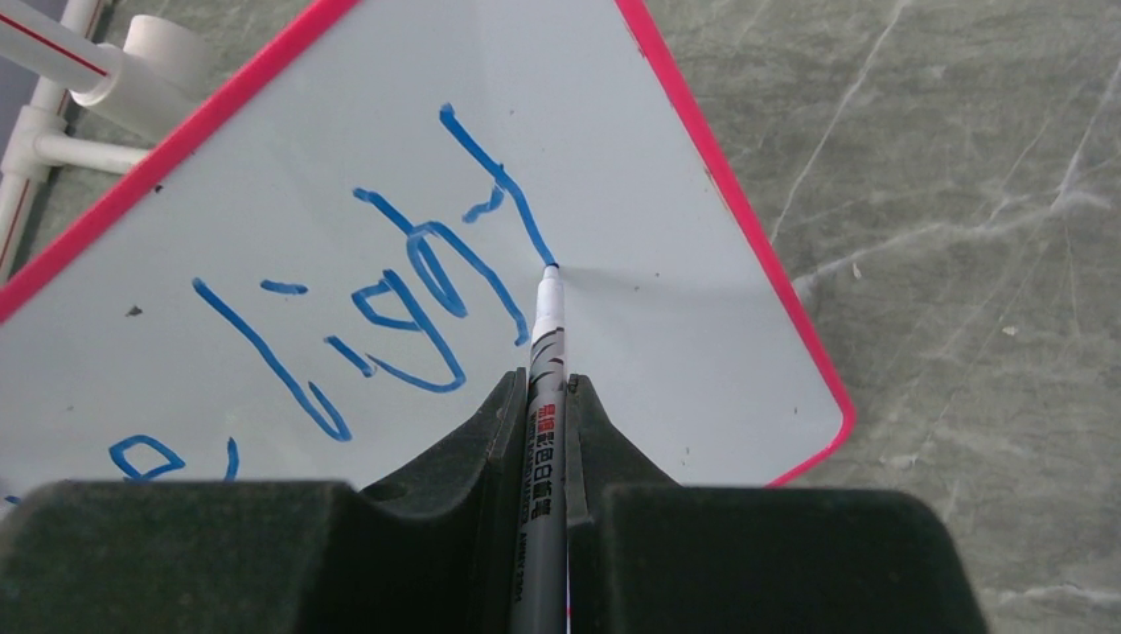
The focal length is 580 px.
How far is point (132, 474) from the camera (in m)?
0.189
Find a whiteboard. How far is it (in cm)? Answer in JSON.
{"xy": [266, 322], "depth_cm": 16.8}
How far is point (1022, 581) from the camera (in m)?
0.267
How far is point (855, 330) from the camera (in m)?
0.310
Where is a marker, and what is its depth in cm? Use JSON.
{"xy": [542, 521], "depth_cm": 9.4}
